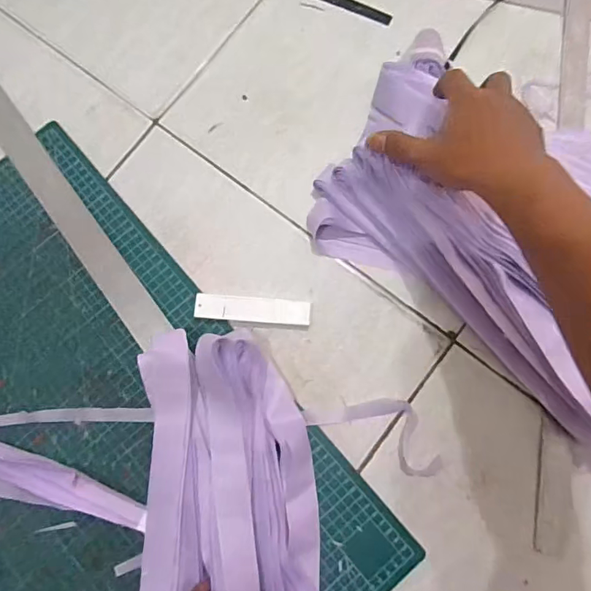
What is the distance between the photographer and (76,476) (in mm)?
447

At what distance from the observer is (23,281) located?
0.492 metres

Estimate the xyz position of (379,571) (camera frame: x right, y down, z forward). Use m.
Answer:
(0.079, 0.257, 0.429)

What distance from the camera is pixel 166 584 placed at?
1.383 ft

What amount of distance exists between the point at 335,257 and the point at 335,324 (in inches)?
2.83

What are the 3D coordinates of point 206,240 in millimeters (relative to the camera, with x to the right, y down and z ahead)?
(-96, -59, 498)

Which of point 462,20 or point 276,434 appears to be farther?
point 462,20

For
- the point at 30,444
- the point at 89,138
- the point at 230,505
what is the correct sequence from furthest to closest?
the point at 89,138, the point at 30,444, the point at 230,505

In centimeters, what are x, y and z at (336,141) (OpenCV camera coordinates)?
(4.3, -16.4, 50.0)

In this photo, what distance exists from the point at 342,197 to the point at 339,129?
3.22 inches

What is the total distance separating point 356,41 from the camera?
1.723ft

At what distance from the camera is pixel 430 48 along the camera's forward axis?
49.3cm

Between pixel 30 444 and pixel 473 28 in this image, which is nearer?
pixel 30 444

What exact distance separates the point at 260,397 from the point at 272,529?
11.9 centimetres

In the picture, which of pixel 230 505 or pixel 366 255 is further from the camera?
pixel 366 255

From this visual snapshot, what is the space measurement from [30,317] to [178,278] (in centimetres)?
16.1

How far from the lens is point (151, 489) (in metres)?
0.434

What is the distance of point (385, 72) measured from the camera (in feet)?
1.606

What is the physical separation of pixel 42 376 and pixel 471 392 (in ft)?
1.425

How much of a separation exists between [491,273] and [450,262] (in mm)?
38

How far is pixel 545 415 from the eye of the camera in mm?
448

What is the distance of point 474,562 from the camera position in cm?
43.4

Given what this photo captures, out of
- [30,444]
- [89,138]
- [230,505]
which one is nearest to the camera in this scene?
[230,505]
